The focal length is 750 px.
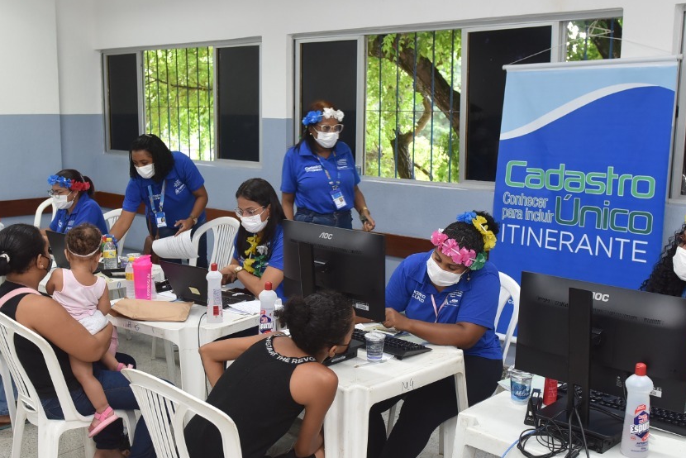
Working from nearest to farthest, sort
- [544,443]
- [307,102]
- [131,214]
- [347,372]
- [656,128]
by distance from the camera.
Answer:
1. [544,443]
2. [347,372]
3. [656,128]
4. [131,214]
5. [307,102]

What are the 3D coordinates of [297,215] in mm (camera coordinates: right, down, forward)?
(-282, -85, 4681)

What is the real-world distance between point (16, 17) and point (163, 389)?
6128mm

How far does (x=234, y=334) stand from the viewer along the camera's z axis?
139 inches

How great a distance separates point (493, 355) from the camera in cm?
306

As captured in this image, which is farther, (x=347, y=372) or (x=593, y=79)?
(x=593, y=79)

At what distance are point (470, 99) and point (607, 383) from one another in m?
3.25

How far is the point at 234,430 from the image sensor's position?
6.83 feet

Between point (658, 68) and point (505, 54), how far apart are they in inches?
46.4

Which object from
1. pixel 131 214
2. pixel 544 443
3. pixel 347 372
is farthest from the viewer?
pixel 131 214

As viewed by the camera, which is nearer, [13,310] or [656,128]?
[13,310]

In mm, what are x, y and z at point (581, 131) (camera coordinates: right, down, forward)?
(1316, -541, 4235)

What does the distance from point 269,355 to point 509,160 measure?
271cm

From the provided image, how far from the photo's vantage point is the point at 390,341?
2.91 m

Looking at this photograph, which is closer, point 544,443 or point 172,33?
point 544,443

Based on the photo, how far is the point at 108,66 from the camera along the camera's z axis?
7935 mm

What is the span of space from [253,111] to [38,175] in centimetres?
252

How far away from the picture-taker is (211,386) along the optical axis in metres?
2.71

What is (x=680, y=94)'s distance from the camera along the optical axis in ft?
14.0

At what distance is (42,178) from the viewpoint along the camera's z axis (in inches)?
297

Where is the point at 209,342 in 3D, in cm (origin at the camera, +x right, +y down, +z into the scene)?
(-54, 46, 304)

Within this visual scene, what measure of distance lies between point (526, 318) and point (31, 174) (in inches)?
248

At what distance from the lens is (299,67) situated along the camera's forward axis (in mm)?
6115
